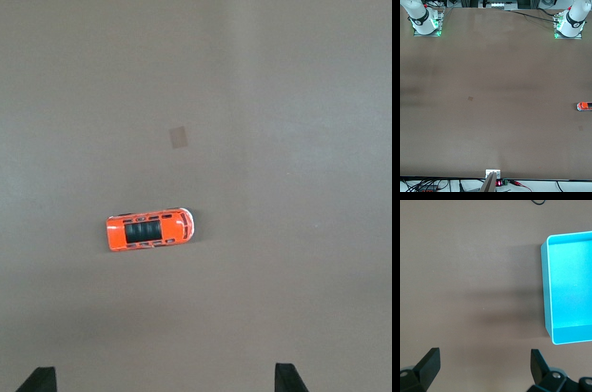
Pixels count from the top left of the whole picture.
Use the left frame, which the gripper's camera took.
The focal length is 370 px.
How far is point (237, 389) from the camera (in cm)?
58.6
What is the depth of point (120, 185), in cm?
55.5
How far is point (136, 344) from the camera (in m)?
0.581
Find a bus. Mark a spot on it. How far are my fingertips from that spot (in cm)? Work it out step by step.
Where the fingertips would meet: pixel (168, 371), depth ≈ 16.4 cm
Bus: pixel (151, 231), depth ≈ 50.9 cm
Ahead = object depth - fingertip depth = 50.9 - 16.4 = 34.5 cm
Right of the fingertips ≈ -4.4 cm
Down from the fingertips ≈ -6.3 cm
Total distance = sqrt(ahead^2 + right^2 + down^2) = sqrt(34.5^2 + (-4.4)^2 + (-6.3)^2) = 35.3 cm
